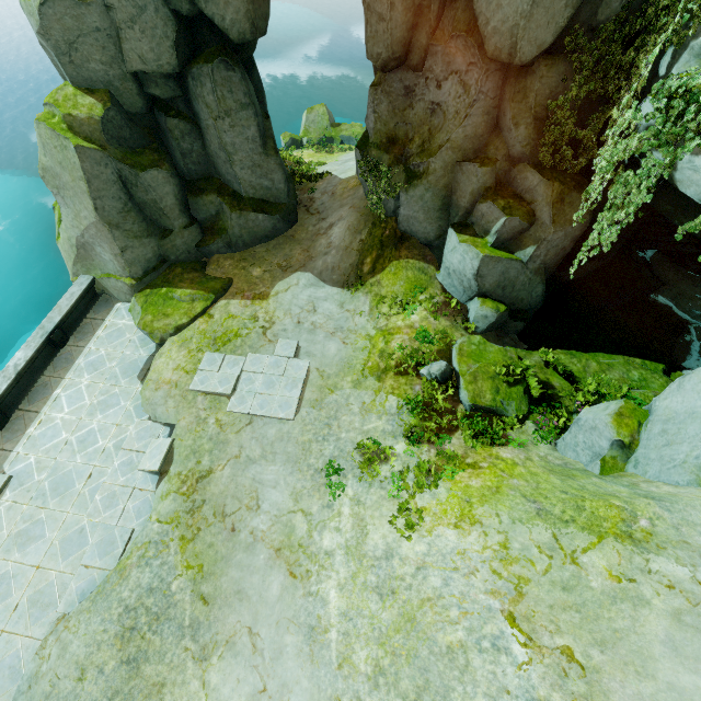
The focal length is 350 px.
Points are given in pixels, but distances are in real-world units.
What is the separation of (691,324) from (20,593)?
24138 millimetres

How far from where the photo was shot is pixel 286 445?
450 inches

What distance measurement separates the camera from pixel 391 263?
13734 millimetres

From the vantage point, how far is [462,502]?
322 inches

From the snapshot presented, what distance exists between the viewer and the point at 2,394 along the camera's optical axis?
12.7 m

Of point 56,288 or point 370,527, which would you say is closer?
point 370,527

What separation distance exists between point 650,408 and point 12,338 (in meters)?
45.3

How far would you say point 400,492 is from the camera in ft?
31.2

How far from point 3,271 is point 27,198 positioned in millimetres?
14239

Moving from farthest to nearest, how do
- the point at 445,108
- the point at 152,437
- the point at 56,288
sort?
the point at 56,288, the point at 152,437, the point at 445,108

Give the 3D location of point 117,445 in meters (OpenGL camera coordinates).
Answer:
(-8.16, -3.32, -12.28)

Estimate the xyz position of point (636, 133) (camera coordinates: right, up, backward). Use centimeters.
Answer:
(613, 465, -750)

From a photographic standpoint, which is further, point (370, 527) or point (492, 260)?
point (492, 260)

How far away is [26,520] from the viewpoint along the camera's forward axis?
11.0 m

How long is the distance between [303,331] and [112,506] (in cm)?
855

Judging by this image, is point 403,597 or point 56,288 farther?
point 56,288

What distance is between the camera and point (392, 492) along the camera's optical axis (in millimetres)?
9594

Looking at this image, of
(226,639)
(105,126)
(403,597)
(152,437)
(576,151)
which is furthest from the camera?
(105,126)

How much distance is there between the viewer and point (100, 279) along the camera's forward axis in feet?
52.0

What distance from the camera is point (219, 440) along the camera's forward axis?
11633 millimetres

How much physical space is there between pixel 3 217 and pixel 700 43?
2250 inches

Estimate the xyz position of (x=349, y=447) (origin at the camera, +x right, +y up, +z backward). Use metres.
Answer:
(-0.02, -3.10, -11.20)

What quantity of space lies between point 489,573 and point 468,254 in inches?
353
